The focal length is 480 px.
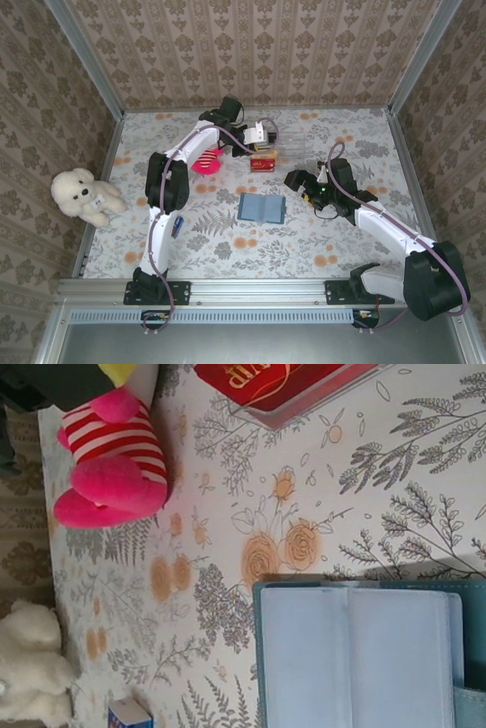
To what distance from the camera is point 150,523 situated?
44.0cm

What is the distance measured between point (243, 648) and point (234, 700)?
4.1 cm

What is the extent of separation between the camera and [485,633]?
0.568 feet

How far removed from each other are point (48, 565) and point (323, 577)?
0.636m

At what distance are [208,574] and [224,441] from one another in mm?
97

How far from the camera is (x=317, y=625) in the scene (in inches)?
9.68

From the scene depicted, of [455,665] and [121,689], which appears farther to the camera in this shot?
[121,689]

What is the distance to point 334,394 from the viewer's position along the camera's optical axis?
0.807 feet

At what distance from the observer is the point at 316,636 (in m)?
0.247

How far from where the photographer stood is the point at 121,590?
1.655 feet

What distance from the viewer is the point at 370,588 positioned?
0.219m

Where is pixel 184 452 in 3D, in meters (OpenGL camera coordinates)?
(-0.045, 0.073, -0.384)

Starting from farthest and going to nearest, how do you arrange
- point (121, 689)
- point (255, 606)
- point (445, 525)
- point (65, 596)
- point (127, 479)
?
point (65, 596)
point (121, 689)
point (127, 479)
point (255, 606)
point (445, 525)

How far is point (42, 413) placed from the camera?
73.5 cm

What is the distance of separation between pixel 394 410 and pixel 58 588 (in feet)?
1.979

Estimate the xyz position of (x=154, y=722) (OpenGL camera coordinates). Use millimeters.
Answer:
(-83, -166, -448)

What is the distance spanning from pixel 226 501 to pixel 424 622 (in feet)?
0.610

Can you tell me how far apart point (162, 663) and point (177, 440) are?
0.630 ft

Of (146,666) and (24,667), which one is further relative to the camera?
(24,667)

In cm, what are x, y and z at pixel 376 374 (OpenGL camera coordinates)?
(6.4, 8.2, -22.5)

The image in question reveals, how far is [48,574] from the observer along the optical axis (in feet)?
2.573

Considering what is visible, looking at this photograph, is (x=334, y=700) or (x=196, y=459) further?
(x=196, y=459)

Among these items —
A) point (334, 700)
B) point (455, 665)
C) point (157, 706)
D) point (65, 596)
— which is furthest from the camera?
point (65, 596)
